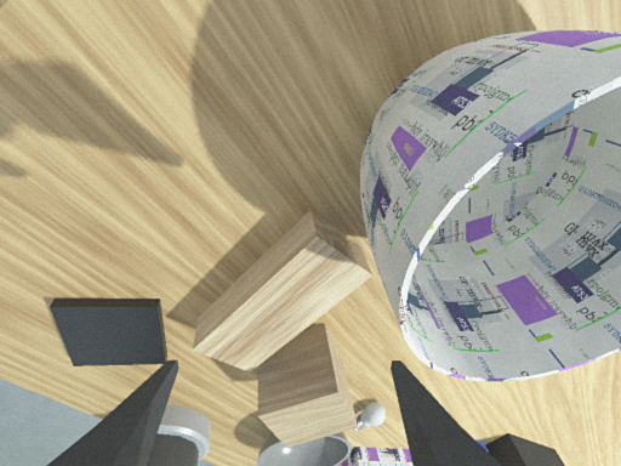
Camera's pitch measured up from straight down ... 37°
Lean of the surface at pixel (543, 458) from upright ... 0°
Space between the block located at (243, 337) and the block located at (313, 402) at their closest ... 0.7 centimeters
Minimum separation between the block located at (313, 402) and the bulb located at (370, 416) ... 7.6 centimeters
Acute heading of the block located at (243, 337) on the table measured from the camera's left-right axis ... 46°
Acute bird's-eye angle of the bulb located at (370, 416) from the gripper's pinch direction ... 47°
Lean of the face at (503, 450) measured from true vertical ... 0°
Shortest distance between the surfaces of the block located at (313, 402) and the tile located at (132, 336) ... 6.5 centimeters
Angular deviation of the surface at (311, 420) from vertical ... 90°
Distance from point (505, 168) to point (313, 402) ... 18.0 centimeters
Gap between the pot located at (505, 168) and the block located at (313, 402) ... 8.3 centimeters
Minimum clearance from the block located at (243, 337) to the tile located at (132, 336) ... 2.3 centimeters
